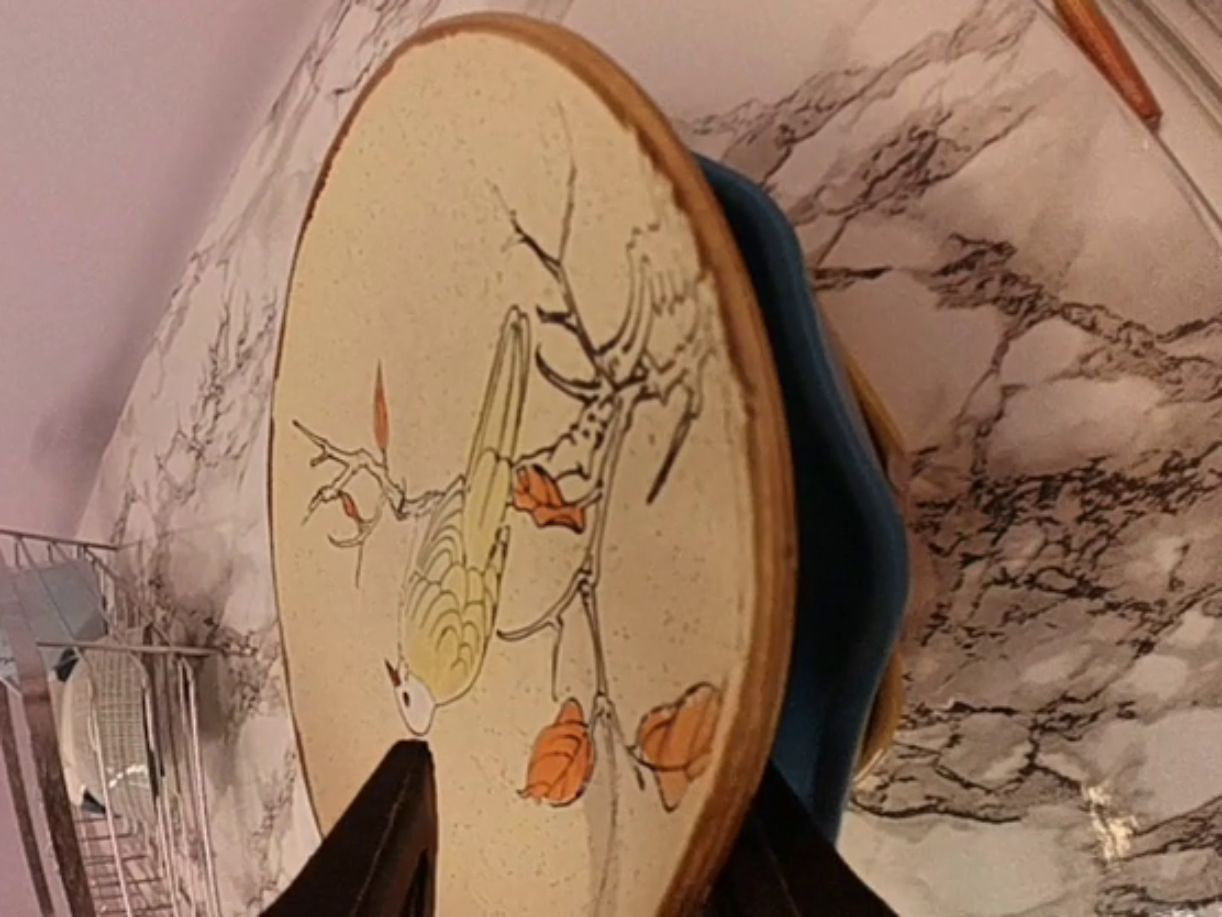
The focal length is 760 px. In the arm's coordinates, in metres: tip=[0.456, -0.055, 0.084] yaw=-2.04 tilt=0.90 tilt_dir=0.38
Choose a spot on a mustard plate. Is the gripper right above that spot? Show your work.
Mustard plate: pixel (889, 720)
Where the gripper would land: (801, 652)
Error right in the image ~ 0.028 m
Error up in the image ~ -0.004 m
Image right, in the arm's axes = (cos(yaw), sin(yaw)) = (cos(-2.04), sin(-2.04)) = (-0.452, -0.892)
Image up, in the arm's axes = (-sin(yaw), cos(yaw)) = (0.892, -0.452)
Move = error right * image right + error up * image up = 0.028 * (-0.452, -0.892) + (-0.004) * (0.892, -0.452) = (-0.016, -0.023) m
New position = tip + move = (0.456, -0.055) + (-0.016, -0.023) = (0.440, -0.078) m
Distance to move = sqrt((-0.016)**2 + (-0.023)**2) = 0.028 m
Lined up (within 0.02 m)? 0.028 >= 0.02, so no
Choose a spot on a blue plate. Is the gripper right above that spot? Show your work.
Blue plate: pixel (831, 526)
Where the gripper would land: (801, 652)
Error right in the image ~ 0.030 m
Error up in the image ~ 0.034 m
Image right, in the arm's axes = (cos(yaw), sin(yaw)) = (cos(-2.04), sin(-2.04)) = (-0.452, -0.892)
Image up, in the arm's axes = (-sin(yaw), cos(yaw)) = (0.892, -0.452)
Move = error right * image right + error up * image up = 0.030 * (-0.452, -0.892) + 0.034 * (0.892, -0.452) = (0.017, -0.042) m
New position = tip + move = (0.456, -0.055) + (0.017, -0.042) = (0.473, -0.097) m
Distance to move = sqrt(0.017**2 + (-0.042)**2) = 0.045 m
Lined up (within 0.02 m)? 0.045 >= 0.02, so no
